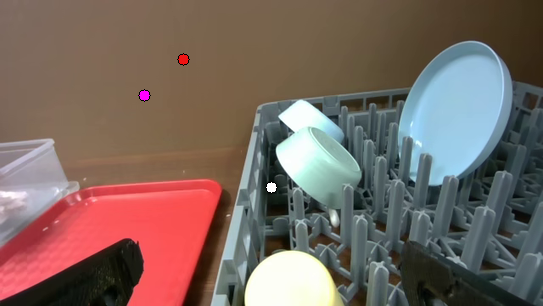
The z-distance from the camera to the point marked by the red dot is 56 centimeters.
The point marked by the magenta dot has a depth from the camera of 60 centimeters.
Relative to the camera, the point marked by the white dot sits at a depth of 44 centimeters.
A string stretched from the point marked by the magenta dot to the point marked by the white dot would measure 36 centimeters.
